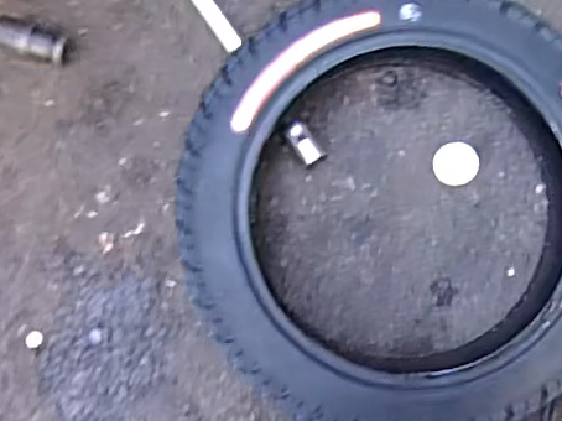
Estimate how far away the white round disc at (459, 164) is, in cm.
60.5
